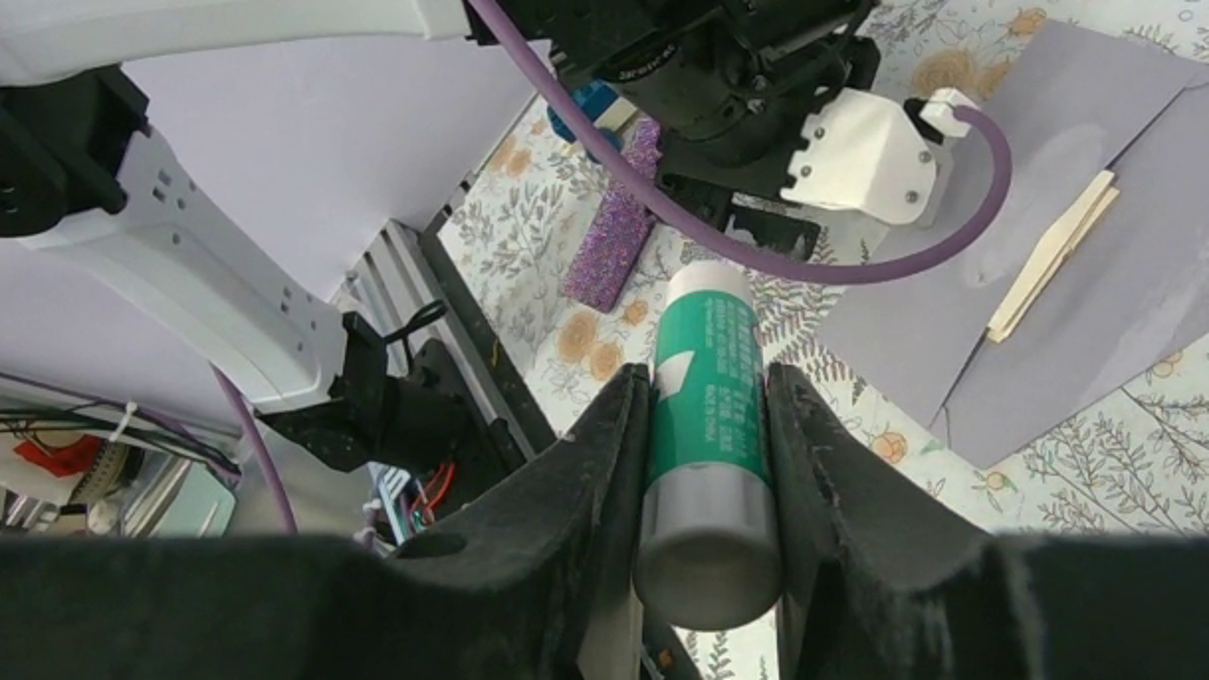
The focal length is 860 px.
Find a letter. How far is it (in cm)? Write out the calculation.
Position in the image: (1051, 254)
Edges: (985, 338), (1112, 173)
Size in the image = √((1112 - 985)² + (338 - 173)²) = 208 px
Actual size ≈ 9.9 cm
Depth = focal length × actual size / size in the image = 860 × 9.9 / 208 = 40.9 cm
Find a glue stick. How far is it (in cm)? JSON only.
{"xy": [706, 320], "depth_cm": 15.0}
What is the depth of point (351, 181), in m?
0.844
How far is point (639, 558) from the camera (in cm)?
10.7
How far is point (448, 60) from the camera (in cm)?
83.0
